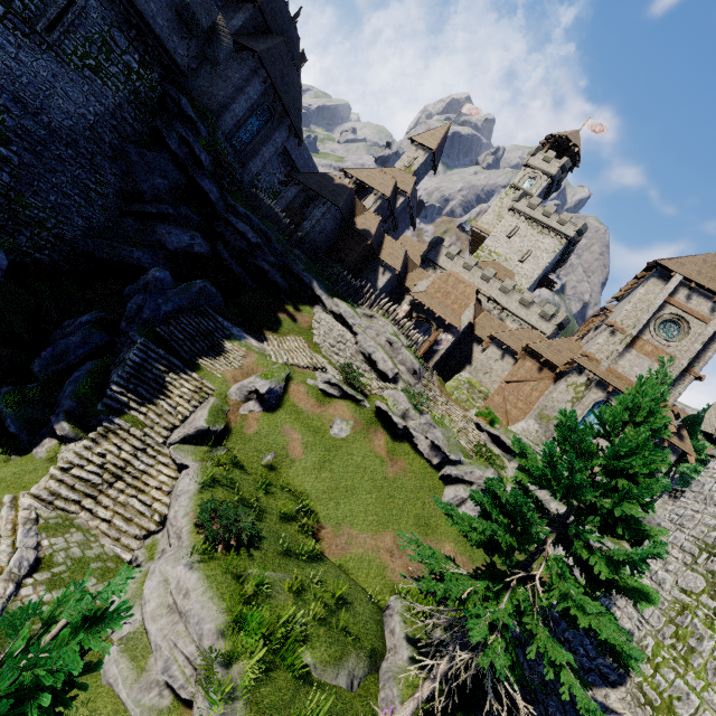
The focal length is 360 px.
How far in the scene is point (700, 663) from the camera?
7.30 metres

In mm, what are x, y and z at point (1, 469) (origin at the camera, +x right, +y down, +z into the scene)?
(-11796, 3685, 11852)

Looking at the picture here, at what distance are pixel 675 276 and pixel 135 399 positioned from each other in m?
33.3

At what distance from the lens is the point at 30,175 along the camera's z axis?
18031 millimetres

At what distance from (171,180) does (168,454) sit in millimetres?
17727

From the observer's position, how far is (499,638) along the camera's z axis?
6.83 metres

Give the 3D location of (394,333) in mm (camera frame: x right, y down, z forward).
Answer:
(2801, -1853, 27578)

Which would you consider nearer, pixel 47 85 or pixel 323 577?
pixel 323 577

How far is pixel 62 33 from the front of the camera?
1619cm

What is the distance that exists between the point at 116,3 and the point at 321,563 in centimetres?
2637

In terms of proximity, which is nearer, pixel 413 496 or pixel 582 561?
pixel 582 561

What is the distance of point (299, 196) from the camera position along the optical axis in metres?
34.6

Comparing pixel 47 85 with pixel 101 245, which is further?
pixel 101 245

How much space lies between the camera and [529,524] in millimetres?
7309

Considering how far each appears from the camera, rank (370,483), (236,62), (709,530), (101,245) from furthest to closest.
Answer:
(236,62) > (101,245) > (370,483) > (709,530)

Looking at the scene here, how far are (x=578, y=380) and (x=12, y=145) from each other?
113ft

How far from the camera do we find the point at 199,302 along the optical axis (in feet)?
72.3

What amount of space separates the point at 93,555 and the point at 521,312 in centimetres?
4826

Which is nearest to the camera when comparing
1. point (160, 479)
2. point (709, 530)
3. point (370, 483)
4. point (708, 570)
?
point (708, 570)

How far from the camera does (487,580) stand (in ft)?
25.4

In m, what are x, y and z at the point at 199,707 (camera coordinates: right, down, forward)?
(-2.74, 6.05, 6.20)

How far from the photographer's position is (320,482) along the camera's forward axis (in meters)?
16.1

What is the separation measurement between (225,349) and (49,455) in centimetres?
942
